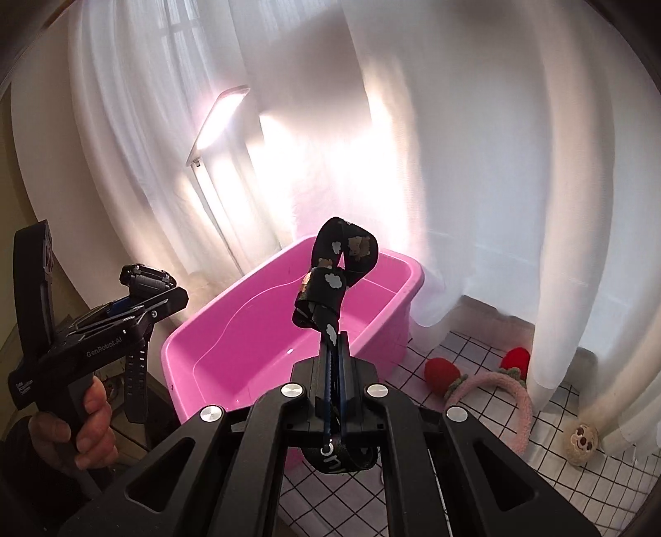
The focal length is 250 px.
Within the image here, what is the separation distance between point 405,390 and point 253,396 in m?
0.279

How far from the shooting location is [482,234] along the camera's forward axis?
30.7cm

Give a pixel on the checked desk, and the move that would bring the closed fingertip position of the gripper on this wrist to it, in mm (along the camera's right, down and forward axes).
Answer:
(467, 355), offset (235, 93, 259)

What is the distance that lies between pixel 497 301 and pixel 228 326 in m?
0.446

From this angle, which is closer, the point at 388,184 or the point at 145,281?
the point at 145,281

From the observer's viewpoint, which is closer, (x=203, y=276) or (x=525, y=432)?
(x=525, y=432)

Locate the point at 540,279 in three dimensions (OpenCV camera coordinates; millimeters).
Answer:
(259, -3, 239)

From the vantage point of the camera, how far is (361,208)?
437 mm

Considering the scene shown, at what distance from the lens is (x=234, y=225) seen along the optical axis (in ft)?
1.952

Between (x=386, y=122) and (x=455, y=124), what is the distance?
0.076 metres

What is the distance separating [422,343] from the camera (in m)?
0.417

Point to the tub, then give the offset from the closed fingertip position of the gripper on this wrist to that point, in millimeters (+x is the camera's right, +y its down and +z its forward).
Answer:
[413,281], offset (97, -37, 169)

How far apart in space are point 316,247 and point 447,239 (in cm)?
21.9

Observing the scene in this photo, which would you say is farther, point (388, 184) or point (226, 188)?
point (226, 188)

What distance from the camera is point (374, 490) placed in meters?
0.261

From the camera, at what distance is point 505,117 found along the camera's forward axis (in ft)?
0.636

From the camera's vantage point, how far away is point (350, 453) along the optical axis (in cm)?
8.3

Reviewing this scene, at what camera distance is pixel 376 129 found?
0.823ft

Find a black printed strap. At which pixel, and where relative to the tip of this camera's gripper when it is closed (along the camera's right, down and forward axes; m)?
(331, 281), offset (-0.002, -0.037, -0.004)

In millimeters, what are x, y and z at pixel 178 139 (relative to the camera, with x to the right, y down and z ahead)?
(-356, -329, 436)
